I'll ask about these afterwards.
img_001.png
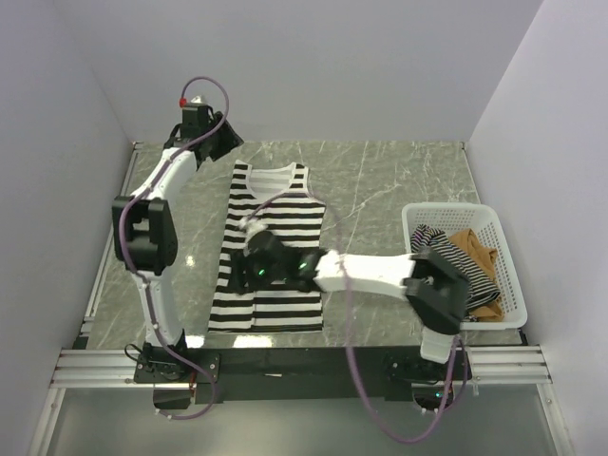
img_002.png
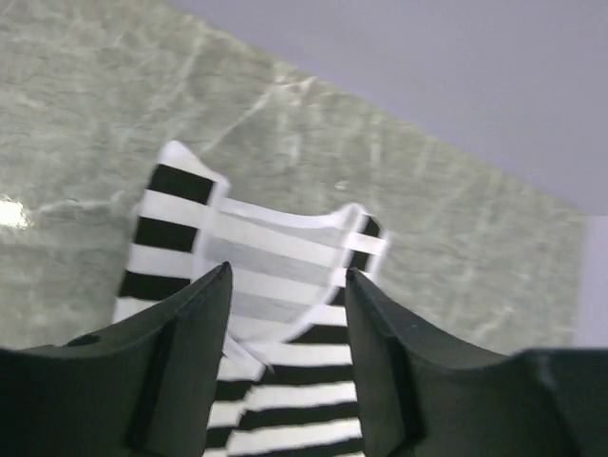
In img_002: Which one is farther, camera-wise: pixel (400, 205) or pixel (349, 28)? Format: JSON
{"answer": "pixel (400, 205)"}
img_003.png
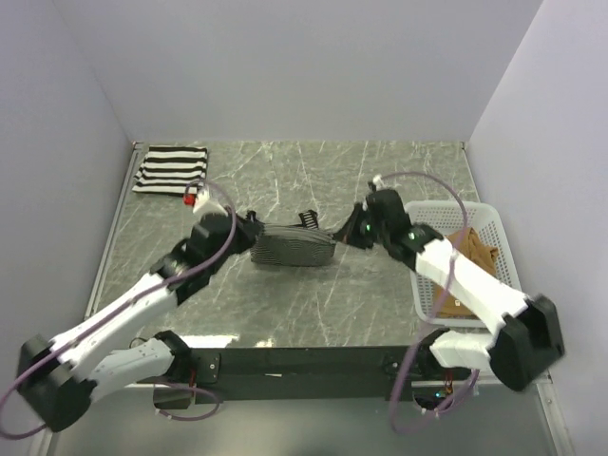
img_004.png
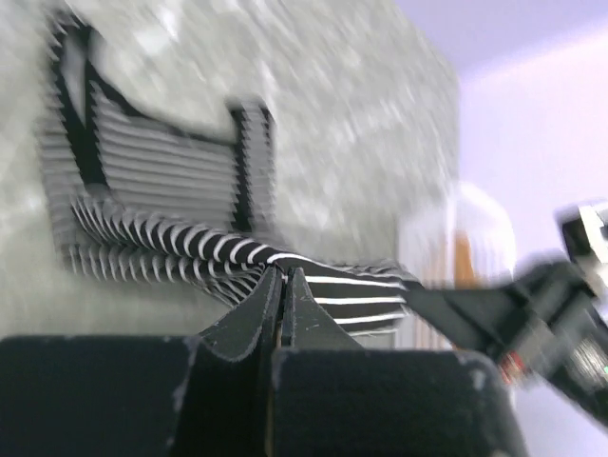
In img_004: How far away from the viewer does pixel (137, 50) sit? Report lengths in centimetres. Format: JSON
{"answer_cm": 31.3}
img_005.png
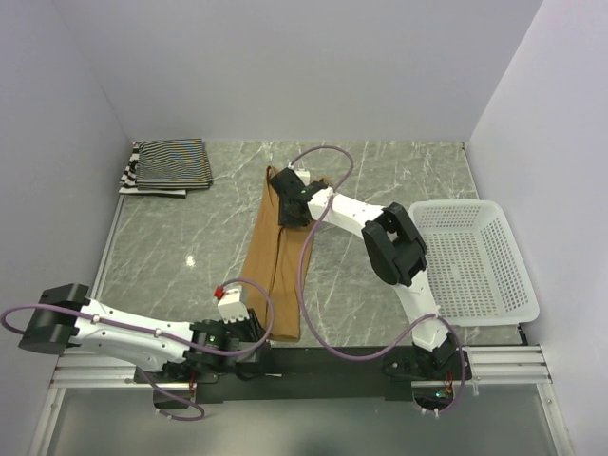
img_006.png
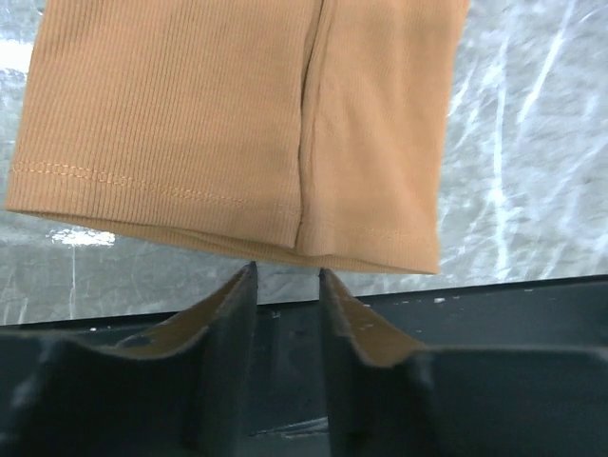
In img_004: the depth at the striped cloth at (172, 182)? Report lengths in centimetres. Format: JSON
{"answer_cm": 32.7}
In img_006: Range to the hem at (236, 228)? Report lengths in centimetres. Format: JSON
{"answer_cm": 16.0}
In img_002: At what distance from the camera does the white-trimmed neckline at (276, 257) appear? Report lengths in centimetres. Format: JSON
{"answer_cm": 32.9}
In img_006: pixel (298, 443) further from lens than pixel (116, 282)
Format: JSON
{"answer": true}
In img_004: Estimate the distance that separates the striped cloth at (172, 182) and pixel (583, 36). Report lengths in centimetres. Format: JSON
{"answer_cm": 78.6}
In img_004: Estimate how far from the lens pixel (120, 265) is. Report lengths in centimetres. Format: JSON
{"answer_cm": 25.4}
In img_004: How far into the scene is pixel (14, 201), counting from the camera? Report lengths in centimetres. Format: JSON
{"answer_cm": 24.7}
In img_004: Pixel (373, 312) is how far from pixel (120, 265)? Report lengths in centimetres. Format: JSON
{"answer_cm": 17.7}
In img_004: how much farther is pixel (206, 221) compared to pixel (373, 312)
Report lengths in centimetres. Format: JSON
{"answer_cm": 9.1}
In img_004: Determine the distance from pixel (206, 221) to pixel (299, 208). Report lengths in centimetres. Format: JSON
{"answer_cm": 12.3}
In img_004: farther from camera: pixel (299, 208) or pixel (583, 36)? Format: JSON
{"answer": "pixel (583, 36)"}
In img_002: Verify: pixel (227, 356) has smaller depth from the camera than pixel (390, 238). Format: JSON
{"answer": true}
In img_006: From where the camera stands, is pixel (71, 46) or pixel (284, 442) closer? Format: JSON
{"answer": "pixel (71, 46)"}
